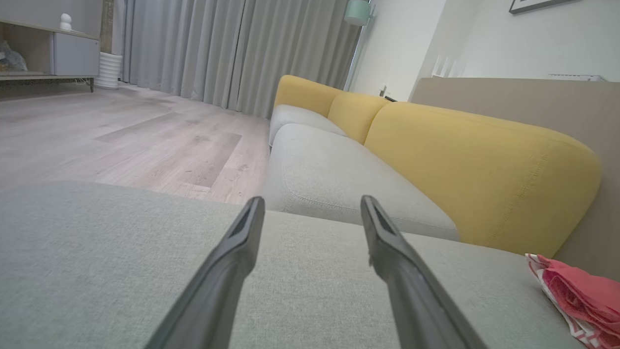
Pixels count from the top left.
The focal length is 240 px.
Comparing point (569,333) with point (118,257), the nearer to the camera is point (118,257).
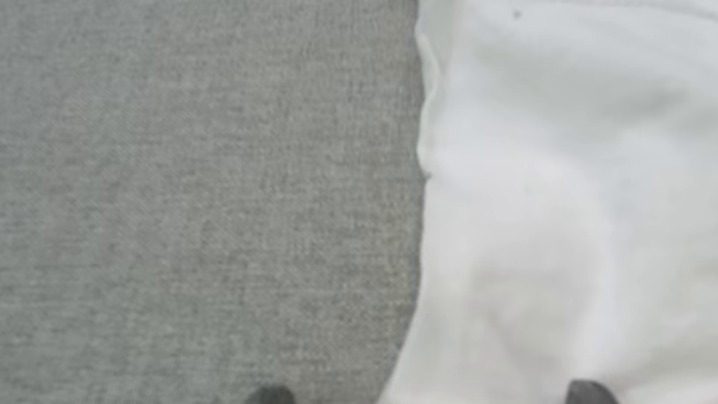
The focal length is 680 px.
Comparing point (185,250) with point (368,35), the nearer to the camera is point (185,250).
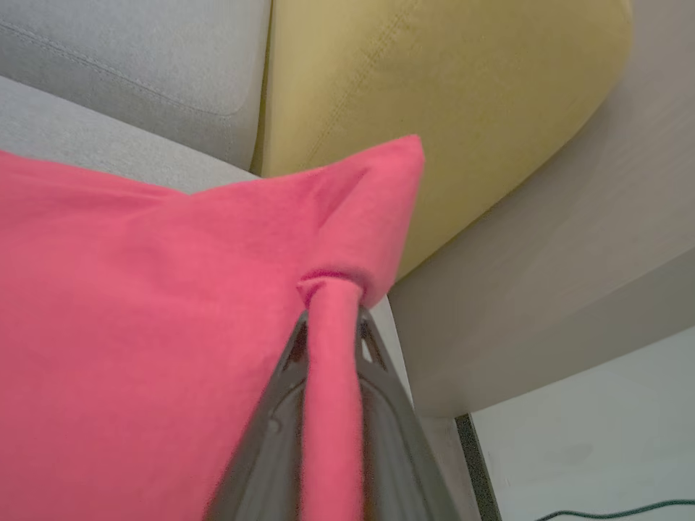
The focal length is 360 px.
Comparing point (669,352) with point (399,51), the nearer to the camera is point (399,51).
